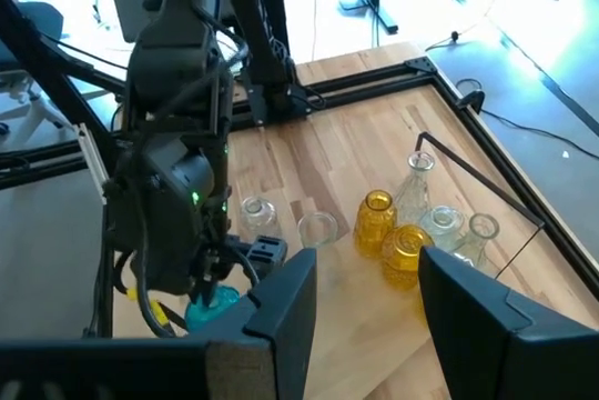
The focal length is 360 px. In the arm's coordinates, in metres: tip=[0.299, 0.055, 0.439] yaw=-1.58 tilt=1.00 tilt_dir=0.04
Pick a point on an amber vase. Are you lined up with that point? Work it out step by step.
Amber vase: at (376, 217)
Spot straight below the gripper: below the image
Error right in the image ≈ 0.024 m
Error up in the image ≈ 0.221 m
Image right, in the arm's axes = (cos(yaw), sin(yaw)) = (cos(-1.58), sin(-1.58)) = (-0.009, -1.000)
Image up, in the arm's axes = (-sin(yaw), cos(yaw)) = (1.000, -0.009)
Move = error right * image right + error up * image up = 0.024 * (-0.009, -1.000) + 0.221 * (1.000, -0.009) = (0.221, -0.026) m
New position = tip + move = (0.299, 0.055) + (0.221, -0.026) = (0.520, 0.029) m
Distance to move = sqrt(0.221^2 + (-0.026)^2) = 0.223 m
Lined up (within 0.02 m)? 0.223 >= 0.02, so no
